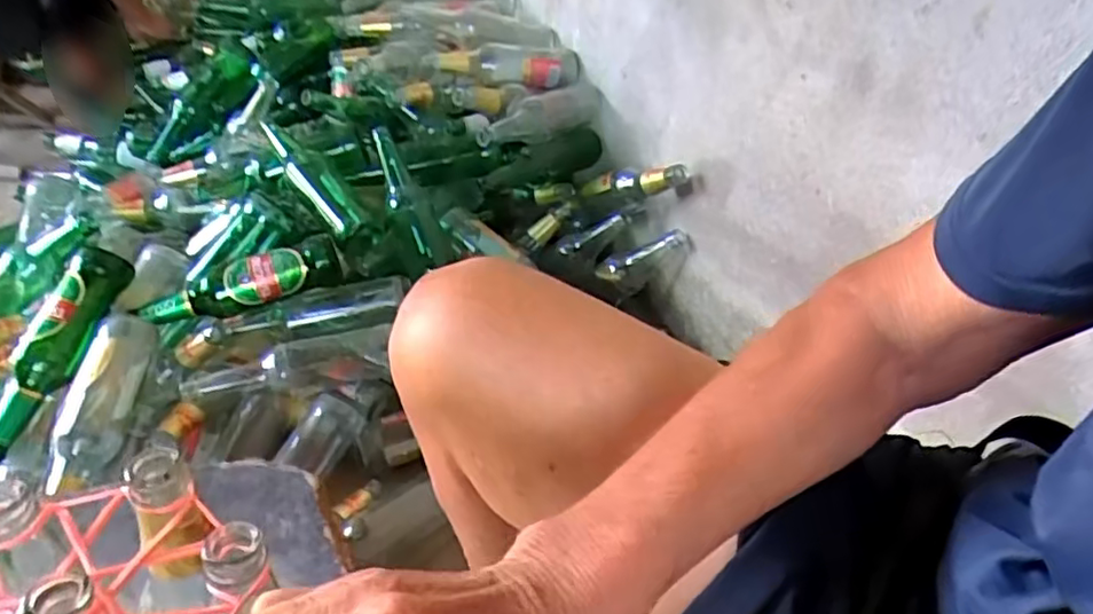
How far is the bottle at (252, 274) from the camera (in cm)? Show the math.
Endpoints: (139, 315), (339, 252)
Actual size ≈ 28.3 cm
Size in the image = √((339 − 139)² + (315 − 252)²) = 210 px
Focal length ≈ 690 px
Depth = focal length × actual size ÷ size in the image = 690 × 28.3 ÷ 210 = 93.0 cm
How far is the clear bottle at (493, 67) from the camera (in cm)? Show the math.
Endpoints: (425, 61), (580, 71)
Actual size ≈ 25.6 cm
Size in the image = √((580 − 425)² + (71 − 61)²) = 155 px
Depth = focal length × actual size ÷ size in the image = 690 × 25.6 ÷ 155 = 114.0 cm
